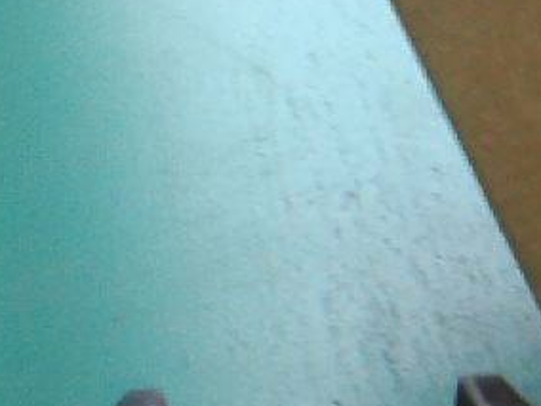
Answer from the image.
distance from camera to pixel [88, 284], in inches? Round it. 15
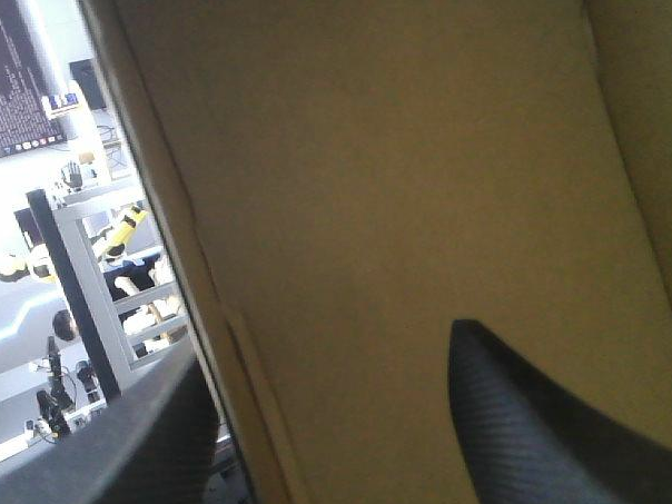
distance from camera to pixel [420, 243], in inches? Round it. 9
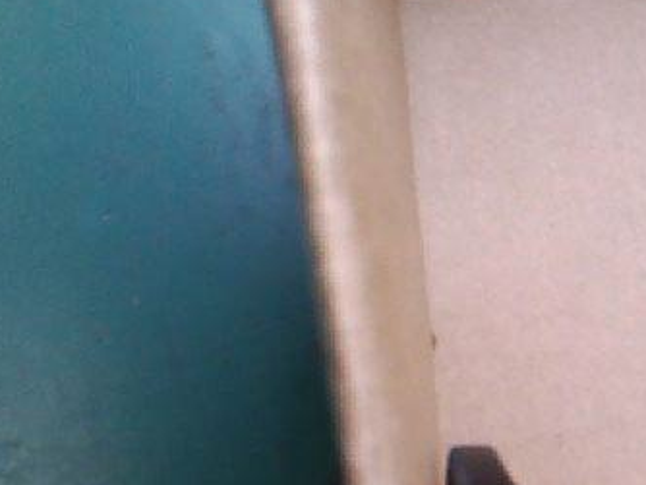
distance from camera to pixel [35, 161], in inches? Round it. 7
